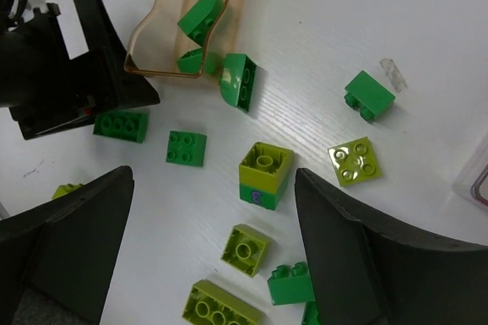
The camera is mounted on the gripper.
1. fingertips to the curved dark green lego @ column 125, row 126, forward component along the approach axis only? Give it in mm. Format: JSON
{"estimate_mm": 146}
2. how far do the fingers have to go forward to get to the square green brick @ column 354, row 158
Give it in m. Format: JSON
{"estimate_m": 0.068}
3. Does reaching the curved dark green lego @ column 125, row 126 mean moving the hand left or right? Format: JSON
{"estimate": "left"}
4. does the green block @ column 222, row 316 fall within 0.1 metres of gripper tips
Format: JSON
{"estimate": false}
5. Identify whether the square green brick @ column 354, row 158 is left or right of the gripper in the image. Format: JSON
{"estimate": "right"}
